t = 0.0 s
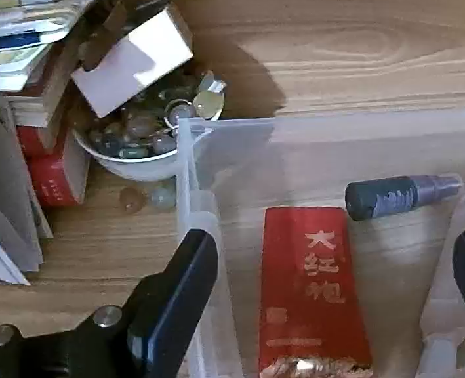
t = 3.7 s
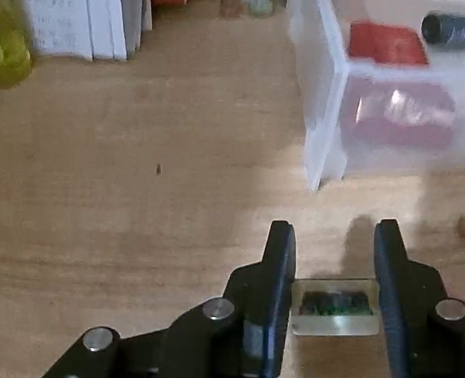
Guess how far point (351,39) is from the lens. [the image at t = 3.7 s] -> 27 centimeters
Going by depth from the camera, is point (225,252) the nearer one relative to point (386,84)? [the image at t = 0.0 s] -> Yes
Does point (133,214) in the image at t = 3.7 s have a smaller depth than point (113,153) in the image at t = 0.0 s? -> Yes
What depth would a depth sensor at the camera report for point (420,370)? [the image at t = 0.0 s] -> 19 centimeters
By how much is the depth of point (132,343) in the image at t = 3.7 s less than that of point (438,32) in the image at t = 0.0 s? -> 22 centimeters
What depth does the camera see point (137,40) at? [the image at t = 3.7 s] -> 27 centimeters
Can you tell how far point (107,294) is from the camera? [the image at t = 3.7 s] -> 17 centimeters
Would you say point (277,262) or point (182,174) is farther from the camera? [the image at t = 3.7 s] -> Point (182,174)
